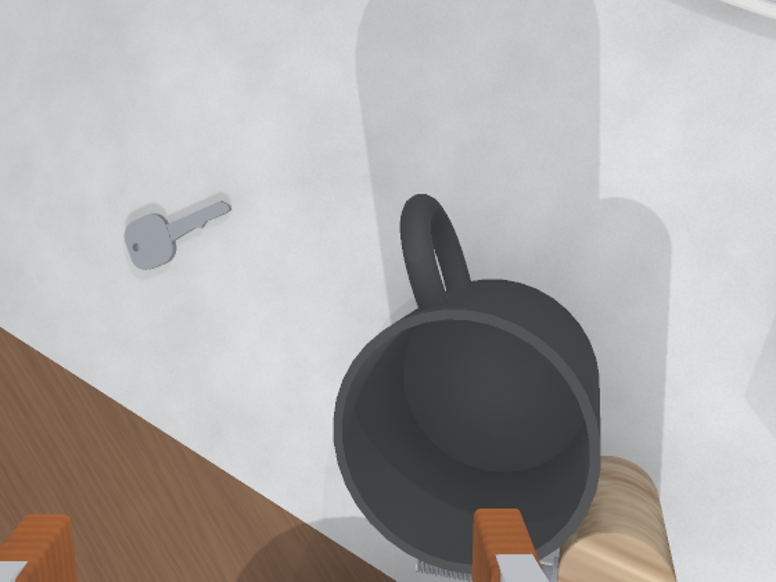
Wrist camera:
**Is it a move to the right to line the TCP up with the mug at (469, 408)? True or false?**
True

**Is it a move to the right to line the TCP up with pixel (507, 428)? True or false?**
True

**Is it a move to the right to line the TCP up with the cylinder at (620, 531)? True or false?**
True

**Is it a move to the right to line the TCP up with the key at (164, 234)? True or false?**
False

**Is it a move to the right to line the TCP up with pixel (148, 28)? True or false?**
False

**How far ahead of your fingertips is the key at (164, 234), counting only the way the gripper faces? Roughly is fine.**
21 cm

